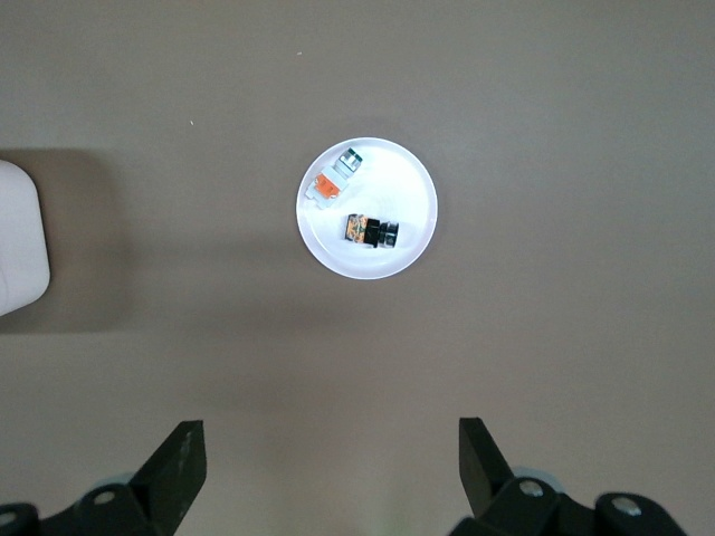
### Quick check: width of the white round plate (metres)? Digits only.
0.186

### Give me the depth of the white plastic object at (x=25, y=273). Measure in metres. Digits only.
0.546

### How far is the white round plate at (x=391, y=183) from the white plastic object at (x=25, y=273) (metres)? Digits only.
0.484

